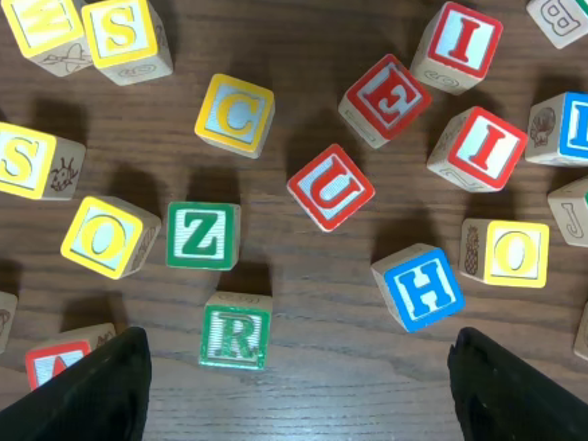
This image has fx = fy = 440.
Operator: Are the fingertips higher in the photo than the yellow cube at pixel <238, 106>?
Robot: No.
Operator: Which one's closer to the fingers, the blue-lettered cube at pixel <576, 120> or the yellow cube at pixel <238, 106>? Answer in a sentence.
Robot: My pick is the yellow cube.
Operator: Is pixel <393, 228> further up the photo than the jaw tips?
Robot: Yes.
